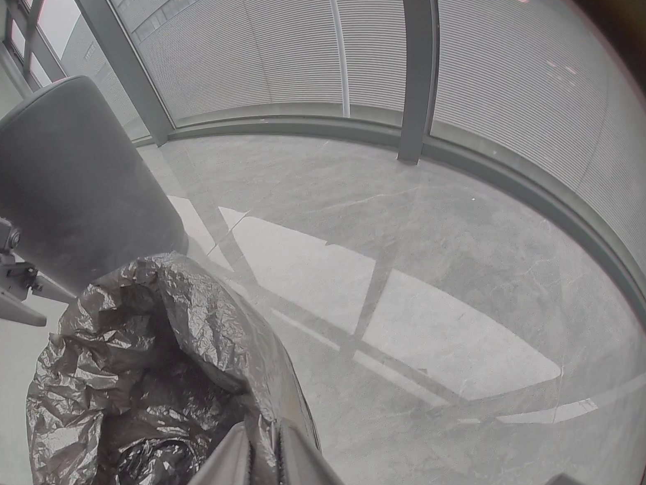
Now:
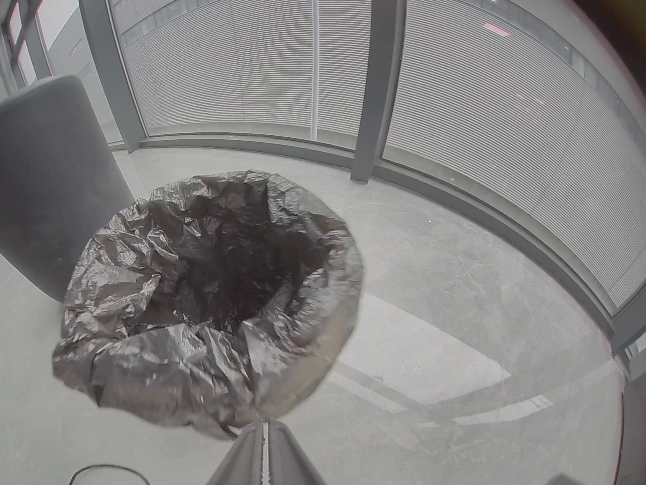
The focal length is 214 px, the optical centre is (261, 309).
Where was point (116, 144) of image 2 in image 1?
[143, 140]
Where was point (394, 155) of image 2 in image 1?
[442, 131]
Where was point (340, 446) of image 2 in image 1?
[392, 468]
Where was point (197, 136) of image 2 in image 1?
[226, 124]
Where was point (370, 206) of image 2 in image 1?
[423, 191]
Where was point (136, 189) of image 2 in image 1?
[168, 185]
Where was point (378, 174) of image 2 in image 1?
[428, 153]
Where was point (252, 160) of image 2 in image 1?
[290, 143]
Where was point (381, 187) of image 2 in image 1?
[432, 168]
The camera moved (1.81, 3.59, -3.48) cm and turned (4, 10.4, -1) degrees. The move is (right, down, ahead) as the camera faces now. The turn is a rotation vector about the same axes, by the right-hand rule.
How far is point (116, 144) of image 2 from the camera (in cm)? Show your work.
In image 1: (143, 140)
Lens distortion: too large to triangulate
Depth by eye ≈ 122.5 cm
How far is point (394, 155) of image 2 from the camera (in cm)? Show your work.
In image 1: (442, 131)
Lens distortion: too large to triangulate
Depth by eye ≈ 60.7 cm
